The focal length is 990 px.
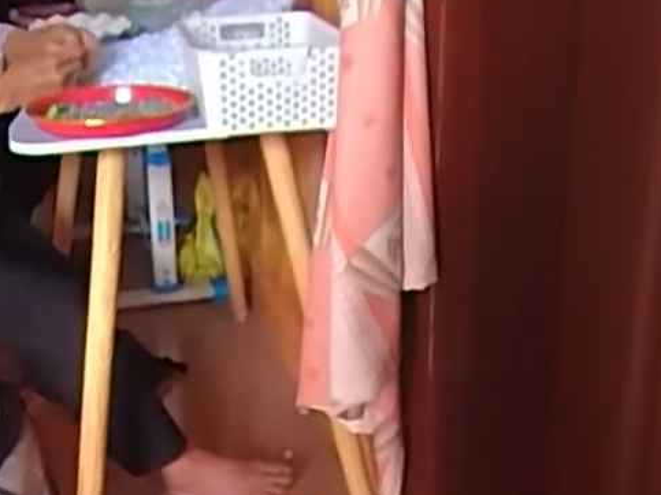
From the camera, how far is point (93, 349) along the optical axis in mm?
1374

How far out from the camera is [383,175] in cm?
118.9

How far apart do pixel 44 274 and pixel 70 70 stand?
1.020 ft

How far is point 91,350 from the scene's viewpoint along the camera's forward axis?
4.492 ft

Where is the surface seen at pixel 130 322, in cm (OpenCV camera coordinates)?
(-49.8, 18.6, 244.1)

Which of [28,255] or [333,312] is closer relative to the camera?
[333,312]

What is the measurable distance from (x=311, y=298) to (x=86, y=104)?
0.42m

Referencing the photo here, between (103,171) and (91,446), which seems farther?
(91,446)

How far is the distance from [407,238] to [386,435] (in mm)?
325

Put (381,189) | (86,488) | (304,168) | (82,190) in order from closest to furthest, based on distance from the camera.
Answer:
(381,189) < (304,168) < (86,488) < (82,190)

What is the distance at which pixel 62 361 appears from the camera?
56.77 inches

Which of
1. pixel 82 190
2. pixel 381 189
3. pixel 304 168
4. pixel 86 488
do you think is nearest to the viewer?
pixel 381 189

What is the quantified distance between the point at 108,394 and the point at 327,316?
1.142 feet

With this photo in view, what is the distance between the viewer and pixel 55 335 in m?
1.43

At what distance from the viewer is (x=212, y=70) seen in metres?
1.25

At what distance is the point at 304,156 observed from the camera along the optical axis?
135.6 centimetres

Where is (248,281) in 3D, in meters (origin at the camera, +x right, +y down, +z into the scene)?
(-0.208, 0.084, 2.484)

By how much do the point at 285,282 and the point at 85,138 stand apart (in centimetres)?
114.7

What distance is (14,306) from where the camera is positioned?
1438mm

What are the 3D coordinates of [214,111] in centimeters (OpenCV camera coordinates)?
(-14.9, -17.4, 125.2)

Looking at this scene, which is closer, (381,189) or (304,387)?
(381,189)

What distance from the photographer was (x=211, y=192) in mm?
2488

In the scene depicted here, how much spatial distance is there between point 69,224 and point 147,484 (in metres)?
0.82
